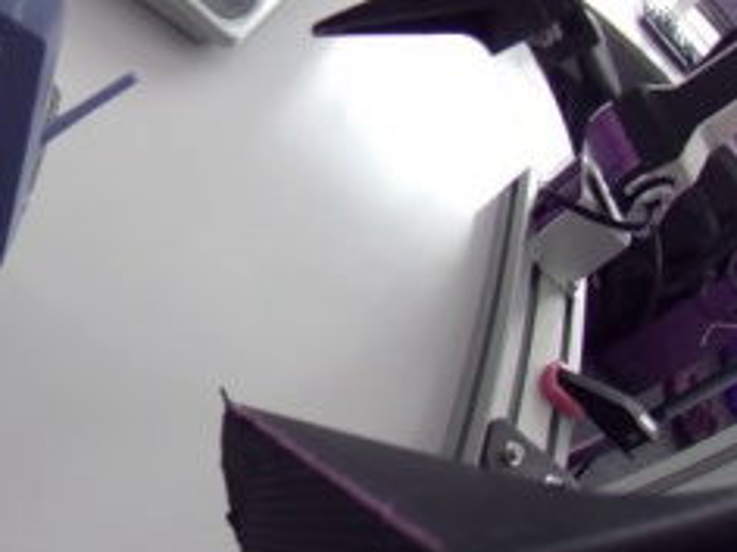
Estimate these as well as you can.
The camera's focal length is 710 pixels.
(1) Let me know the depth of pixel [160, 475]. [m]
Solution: 0.317 meters
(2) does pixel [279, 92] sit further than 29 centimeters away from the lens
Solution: yes
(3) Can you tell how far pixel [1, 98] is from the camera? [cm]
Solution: 14.0 centimeters
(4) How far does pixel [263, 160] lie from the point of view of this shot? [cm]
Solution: 46.6 centimeters
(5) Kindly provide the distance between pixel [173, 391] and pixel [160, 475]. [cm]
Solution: 4.5 centimeters
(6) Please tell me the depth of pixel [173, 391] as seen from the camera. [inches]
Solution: 13.5 inches
